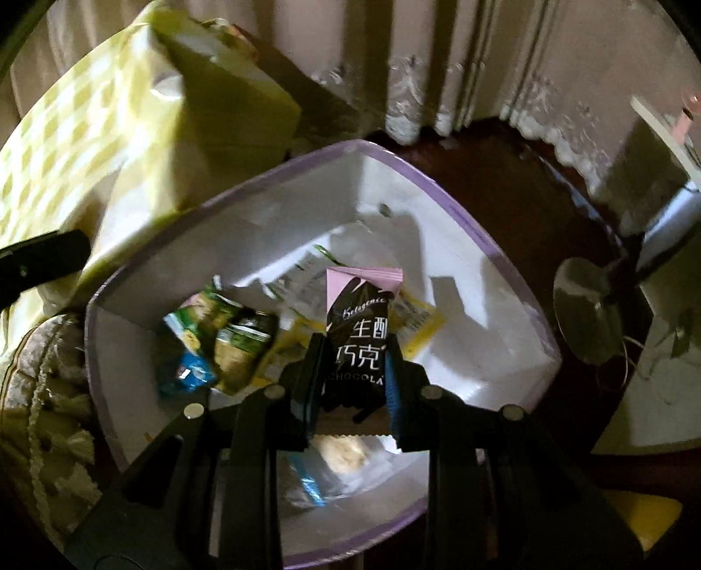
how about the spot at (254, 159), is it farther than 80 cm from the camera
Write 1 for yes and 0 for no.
0

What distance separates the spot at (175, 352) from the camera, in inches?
~8.6 in.

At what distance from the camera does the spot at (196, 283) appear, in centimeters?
~23.9 cm.

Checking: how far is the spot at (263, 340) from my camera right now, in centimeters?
~23.4 cm.

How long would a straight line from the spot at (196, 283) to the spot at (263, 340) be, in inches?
~3.6 in.

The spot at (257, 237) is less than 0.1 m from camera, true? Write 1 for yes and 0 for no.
0

